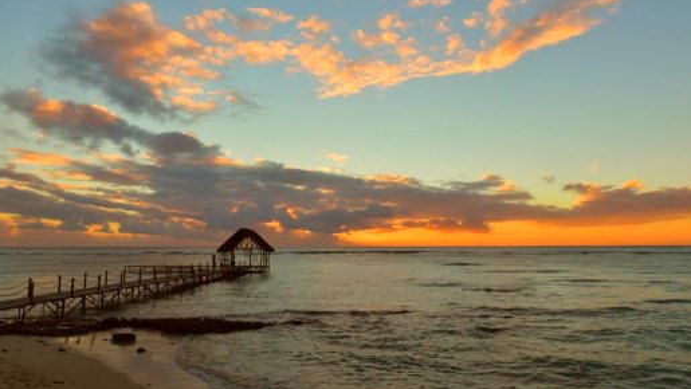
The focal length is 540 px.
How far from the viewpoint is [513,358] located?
21.8m

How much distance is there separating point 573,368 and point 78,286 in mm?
43613

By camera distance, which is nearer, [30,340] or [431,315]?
[30,340]

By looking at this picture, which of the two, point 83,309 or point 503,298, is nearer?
point 83,309

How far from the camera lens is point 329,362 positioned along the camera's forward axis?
67.1 ft

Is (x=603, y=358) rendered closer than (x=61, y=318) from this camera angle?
Yes

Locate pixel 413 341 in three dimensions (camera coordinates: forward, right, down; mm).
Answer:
(25415, 3174, 6855)

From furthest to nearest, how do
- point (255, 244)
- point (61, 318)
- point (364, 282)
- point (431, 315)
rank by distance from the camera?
point (255, 244)
point (364, 282)
point (431, 315)
point (61, 318)

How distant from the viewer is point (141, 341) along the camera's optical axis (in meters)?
23.7

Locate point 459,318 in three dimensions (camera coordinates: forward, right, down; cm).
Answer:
(3370, 703, 767)

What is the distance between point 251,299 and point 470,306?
1758 cm

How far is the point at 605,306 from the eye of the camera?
40.1 meters

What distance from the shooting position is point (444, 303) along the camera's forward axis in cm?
4221

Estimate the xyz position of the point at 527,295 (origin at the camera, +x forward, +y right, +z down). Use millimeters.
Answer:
(49096, 16373, 9107)

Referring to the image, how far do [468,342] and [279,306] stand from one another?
18495mm

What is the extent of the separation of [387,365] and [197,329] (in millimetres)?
11083

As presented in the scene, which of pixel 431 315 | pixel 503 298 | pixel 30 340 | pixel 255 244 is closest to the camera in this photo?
pixel 30 340

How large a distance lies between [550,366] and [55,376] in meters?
16.7

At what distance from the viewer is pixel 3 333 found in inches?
886

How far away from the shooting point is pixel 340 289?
56490 mm

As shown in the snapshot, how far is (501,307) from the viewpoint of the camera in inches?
1556

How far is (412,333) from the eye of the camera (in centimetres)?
2780

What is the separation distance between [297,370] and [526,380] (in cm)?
775
